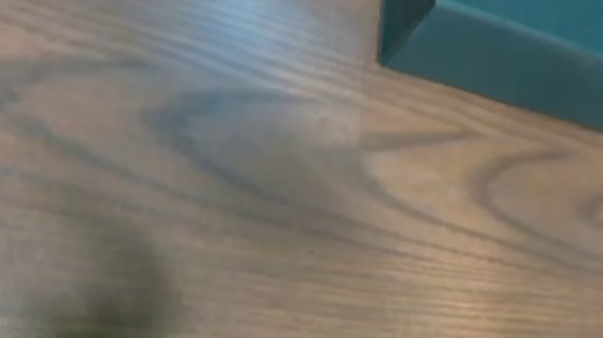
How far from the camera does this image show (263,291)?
1.237 ft

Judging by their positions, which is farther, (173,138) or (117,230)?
(173,138)

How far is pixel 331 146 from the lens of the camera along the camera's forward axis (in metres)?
0.420

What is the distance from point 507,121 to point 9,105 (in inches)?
12.47

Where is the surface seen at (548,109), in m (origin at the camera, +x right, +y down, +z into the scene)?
(0.182, -0.044, 0.476)

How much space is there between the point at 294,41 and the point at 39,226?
188mm

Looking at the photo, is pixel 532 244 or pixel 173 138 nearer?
pixel 173 138

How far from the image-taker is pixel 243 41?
0.424 metres

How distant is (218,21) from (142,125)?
8.4cm

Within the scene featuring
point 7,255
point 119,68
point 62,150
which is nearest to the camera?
point 7,255

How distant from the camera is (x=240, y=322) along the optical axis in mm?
367

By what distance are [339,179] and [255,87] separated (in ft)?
0.248

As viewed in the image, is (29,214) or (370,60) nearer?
(29,214)

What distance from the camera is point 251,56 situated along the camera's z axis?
42.2 centimetres

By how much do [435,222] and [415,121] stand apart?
7.0 centimetres

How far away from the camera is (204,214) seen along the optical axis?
1.250 ft

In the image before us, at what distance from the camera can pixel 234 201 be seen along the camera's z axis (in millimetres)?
389

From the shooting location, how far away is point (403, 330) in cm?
39.5

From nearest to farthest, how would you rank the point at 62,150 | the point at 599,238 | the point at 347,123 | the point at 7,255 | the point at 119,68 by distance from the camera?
the point at 7,255 < the point at 62,150 < the point at 119,68 < the point at 347,123 < the point at 599,238

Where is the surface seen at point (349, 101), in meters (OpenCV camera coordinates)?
(0.032, -0.043, 0.435)

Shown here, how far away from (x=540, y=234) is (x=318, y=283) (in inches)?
6.73

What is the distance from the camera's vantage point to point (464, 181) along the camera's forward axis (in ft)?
1.458

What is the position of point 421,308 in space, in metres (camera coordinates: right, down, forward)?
(0.075, 0.087, 0.404)
